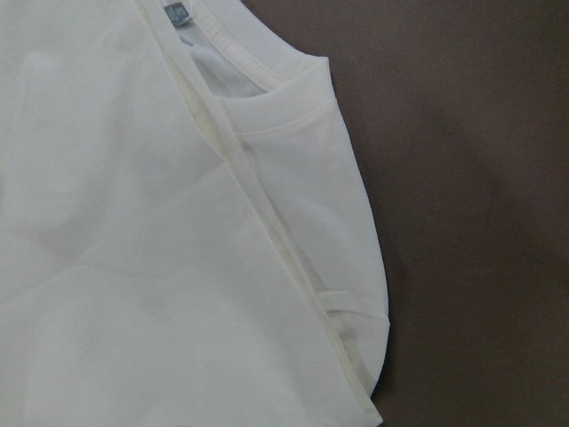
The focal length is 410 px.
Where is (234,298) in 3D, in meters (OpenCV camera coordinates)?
(-0.029, 0.048, 0.230)

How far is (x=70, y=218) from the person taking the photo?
10.39 inches

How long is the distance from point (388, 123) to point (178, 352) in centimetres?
17.4

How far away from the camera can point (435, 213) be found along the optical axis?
205 millimetres

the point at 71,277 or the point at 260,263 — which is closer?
the point at 260,263

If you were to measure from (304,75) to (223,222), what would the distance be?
0.304ft

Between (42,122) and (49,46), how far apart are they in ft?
0.165

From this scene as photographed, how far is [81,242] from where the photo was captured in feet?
0.855

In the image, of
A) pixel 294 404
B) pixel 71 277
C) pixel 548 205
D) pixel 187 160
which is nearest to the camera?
pixel 548 205

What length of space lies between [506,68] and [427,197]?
72mm

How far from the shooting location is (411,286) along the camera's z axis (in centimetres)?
20.7

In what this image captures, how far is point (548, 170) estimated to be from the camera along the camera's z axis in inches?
7.54

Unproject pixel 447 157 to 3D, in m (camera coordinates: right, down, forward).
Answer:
(0.080, -0.027, 0.204)

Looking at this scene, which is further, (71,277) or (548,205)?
(71,277)

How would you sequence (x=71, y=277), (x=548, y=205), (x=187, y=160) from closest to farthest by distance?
(x=548, y=205), (x=187, y=160), (x=71, y=277)

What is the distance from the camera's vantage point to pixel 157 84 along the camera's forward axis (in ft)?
0.808

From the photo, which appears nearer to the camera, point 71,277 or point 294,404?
point 294,404

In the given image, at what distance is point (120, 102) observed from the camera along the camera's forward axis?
0.254m

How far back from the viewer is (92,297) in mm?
257

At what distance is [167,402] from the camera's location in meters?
0.240

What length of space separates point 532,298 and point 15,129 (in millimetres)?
325

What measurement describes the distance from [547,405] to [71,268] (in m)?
0.273

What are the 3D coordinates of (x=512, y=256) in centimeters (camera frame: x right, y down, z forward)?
(10.8, 2.1, 19.5)
